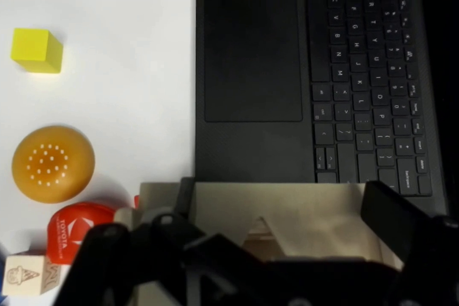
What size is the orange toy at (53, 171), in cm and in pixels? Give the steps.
Physical size ≈ 6.8 cm
Endpoints: (53, 126), (53, 202)
Size in the image = 202 - 126 = 76 px
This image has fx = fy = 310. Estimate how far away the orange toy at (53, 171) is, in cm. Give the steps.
Distance = focal length · physical size / size in the image = 310 · 6.8 / 76 = 27.7 cm
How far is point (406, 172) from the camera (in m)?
0.284
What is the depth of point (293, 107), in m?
0.293
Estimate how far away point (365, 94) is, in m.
0.297
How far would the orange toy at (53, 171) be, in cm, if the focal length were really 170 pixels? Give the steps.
Distance = focal length · physical size / size in the image = 170 · 6.8 / 76 = 15.2 cm
